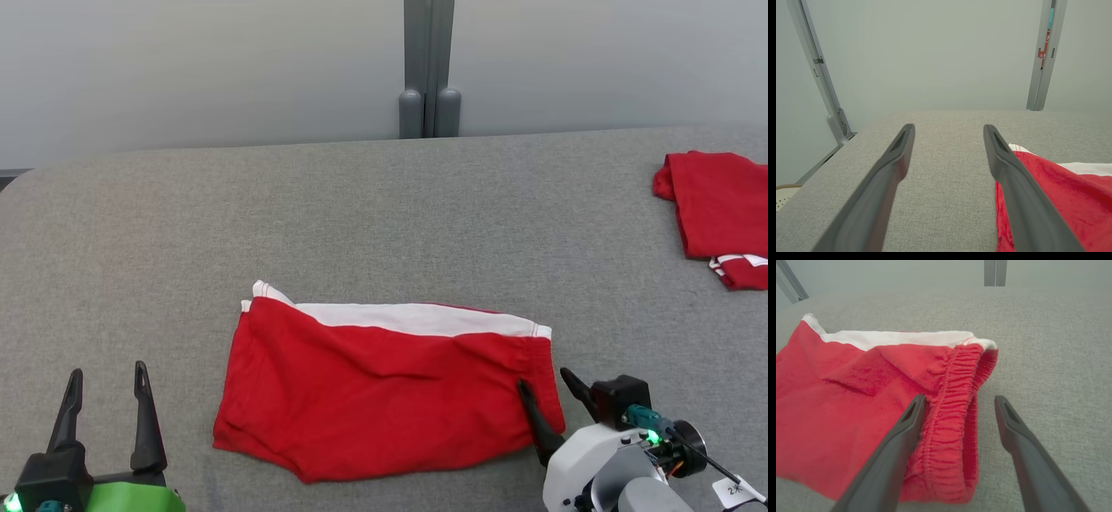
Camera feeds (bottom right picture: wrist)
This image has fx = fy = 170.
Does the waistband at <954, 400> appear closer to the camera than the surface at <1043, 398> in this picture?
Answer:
Yes.
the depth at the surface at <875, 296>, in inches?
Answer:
15.1 inches.
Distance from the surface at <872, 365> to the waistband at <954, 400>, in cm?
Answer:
9.3 centimetres.
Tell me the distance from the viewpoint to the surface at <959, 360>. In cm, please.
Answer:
10.5 centimetres.
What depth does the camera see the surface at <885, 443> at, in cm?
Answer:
7.4 centimetres.
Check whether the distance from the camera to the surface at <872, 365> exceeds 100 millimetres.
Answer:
Yes.
